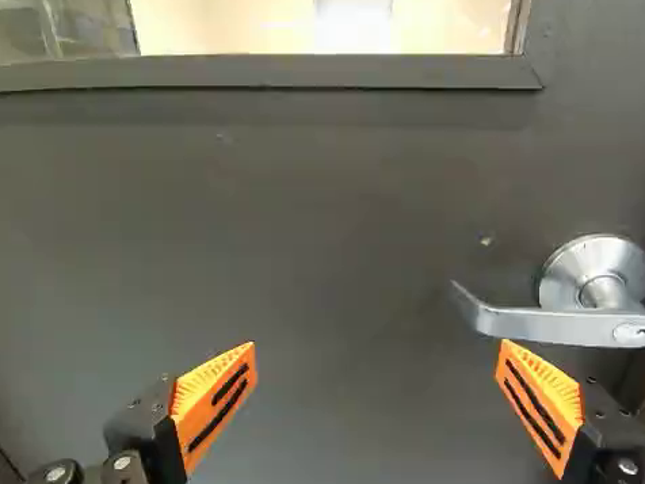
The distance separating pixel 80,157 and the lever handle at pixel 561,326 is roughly 43.4 centimeters.
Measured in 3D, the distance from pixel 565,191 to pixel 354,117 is 17.7 centimeters.
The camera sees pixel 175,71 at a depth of 29.1 centimeters.
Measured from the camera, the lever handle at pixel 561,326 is 20.1 centimeters away.
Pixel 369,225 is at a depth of 29.0 centimeters.
